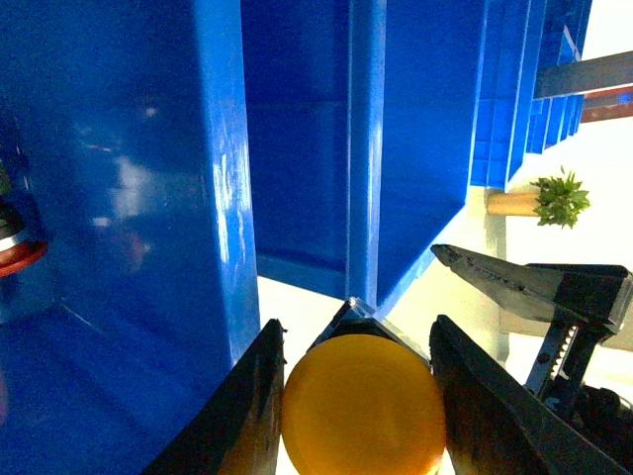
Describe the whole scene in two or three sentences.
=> Black gripper fingers at the bottom hold something with a round orange end, in front of glossy blue shelves or bins. A red, black and white object is partly visible at the left edge. On the right there is a black object, with a pale floor and some greenery beyond it.
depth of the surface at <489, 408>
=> ~7.1cm
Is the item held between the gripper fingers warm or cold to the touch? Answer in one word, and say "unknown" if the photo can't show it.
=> Unknown
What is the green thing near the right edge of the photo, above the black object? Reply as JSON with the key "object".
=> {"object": "plant"}
